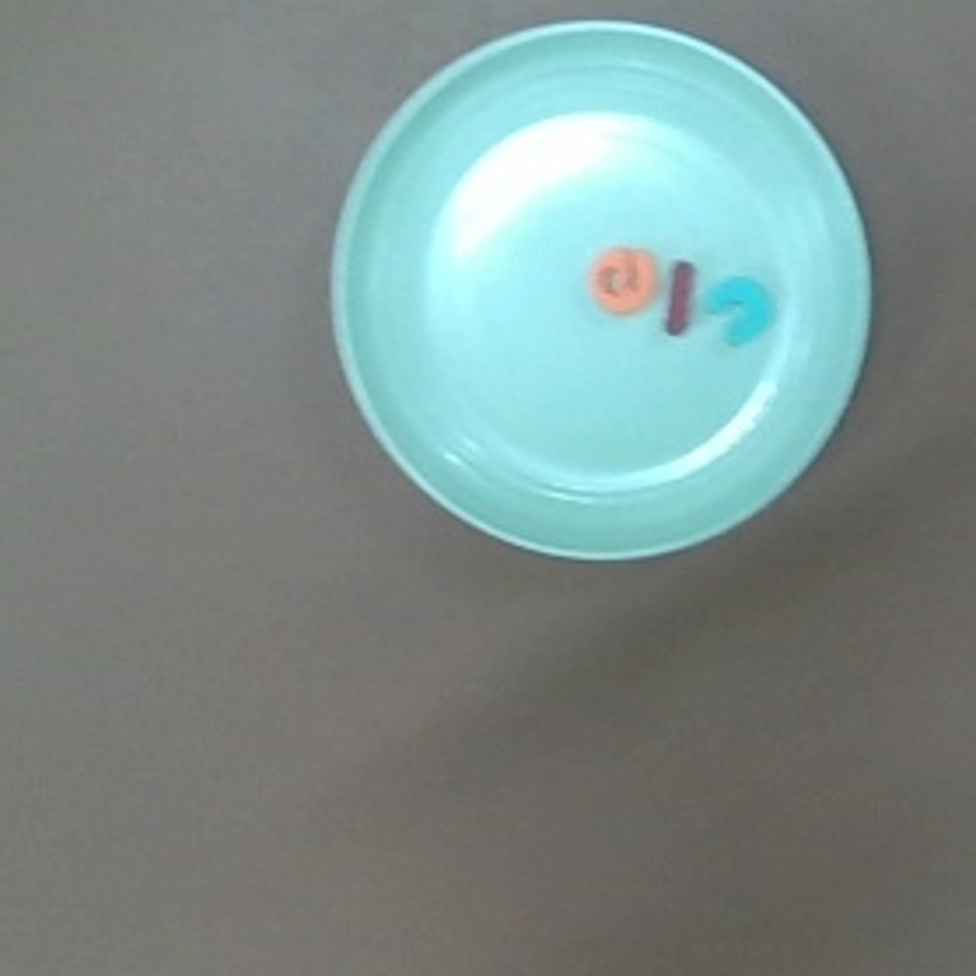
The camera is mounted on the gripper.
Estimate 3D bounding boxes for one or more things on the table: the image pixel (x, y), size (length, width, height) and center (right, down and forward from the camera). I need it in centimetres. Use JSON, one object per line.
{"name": "light turquoise plate", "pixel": [603, 292], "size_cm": [19.5, 19.2, 2.0], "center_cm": [4.3, -7.1, 52.0]}

